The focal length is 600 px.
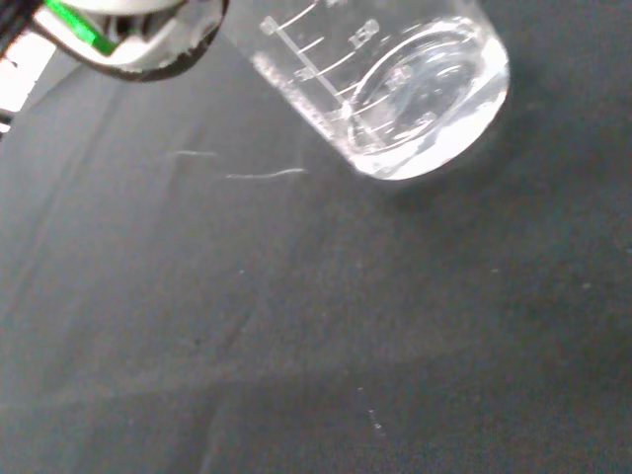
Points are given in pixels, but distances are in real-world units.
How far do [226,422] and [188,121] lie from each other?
20.8cm

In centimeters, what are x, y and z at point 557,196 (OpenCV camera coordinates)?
(6.6, -1.2, 16.7)

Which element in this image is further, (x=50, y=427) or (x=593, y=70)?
(x=50, y=427)

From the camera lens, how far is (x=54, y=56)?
700 millimetres

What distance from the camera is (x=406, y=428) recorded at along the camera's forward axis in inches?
6.21

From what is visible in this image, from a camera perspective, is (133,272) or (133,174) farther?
(133,174)

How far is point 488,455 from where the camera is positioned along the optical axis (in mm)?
140

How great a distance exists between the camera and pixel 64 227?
0.391m

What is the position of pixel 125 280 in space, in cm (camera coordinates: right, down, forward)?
(-9.5, 2.1, 30.0)

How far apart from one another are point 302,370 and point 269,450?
2.6 centimetres

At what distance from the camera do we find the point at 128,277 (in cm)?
29.9

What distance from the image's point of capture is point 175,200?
31.2 centimetres

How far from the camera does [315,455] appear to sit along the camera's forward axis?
0.171 metres

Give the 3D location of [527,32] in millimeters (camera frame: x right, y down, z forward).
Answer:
(72, -71, 210)

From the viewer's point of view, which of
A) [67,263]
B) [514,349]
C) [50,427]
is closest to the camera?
[514,349]

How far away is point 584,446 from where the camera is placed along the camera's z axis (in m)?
0.129

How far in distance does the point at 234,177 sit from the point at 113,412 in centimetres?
11.6

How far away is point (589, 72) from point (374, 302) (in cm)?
9.5

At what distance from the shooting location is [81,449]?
0.246 meters

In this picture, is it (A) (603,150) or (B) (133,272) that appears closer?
(A) (603,150)

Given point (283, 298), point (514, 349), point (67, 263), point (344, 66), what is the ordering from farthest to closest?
point (67, 263) > point (283, 298) > point (344, 66) > point (514, 349)

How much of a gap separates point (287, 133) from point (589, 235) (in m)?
0.155

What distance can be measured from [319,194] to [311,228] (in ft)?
0.054
